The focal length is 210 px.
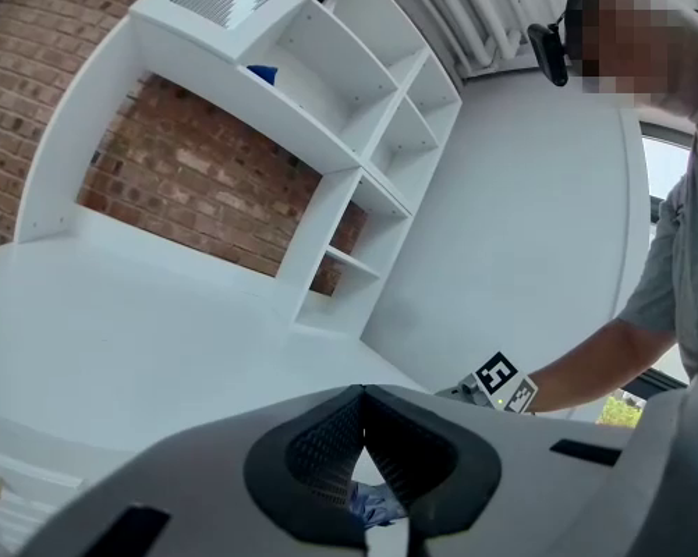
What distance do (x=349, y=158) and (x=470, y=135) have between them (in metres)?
1.010

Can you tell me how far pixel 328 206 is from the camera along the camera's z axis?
2.014 ft

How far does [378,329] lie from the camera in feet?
3.548

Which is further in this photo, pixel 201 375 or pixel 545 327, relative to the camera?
pixel 545 327

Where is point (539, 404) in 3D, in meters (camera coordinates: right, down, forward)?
(0.299, 0.199, 0.226)

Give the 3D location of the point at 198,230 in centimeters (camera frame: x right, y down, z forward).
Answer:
(-49.6, -16.0, 60.7)

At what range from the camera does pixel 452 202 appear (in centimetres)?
99.4

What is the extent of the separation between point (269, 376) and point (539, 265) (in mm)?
951

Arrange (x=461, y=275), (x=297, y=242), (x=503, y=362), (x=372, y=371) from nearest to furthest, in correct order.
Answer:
(x=503, y=362) → (x=372, y=371) → (x=297, y=242) → (x=461, y=275)

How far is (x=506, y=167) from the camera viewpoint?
82.0 cm

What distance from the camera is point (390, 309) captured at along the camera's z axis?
1066 mm

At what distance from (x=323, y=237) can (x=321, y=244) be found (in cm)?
2.1

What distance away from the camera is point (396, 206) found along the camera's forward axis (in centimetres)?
68.7

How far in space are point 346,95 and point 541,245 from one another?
3.133 ft

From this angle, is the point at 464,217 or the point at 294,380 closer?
the point at 294,380

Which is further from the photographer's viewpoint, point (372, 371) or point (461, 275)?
point (461, 275)

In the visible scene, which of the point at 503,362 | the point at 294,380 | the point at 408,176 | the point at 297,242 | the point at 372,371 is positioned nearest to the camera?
the point at 503,362

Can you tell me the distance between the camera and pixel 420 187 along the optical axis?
73.5 centimetres

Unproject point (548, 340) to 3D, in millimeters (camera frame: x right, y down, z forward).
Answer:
(708, 219, 552)

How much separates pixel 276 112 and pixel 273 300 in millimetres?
548

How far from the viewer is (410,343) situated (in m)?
0.941

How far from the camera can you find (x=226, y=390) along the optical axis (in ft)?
0.816

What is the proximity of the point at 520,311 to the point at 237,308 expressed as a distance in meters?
0.962
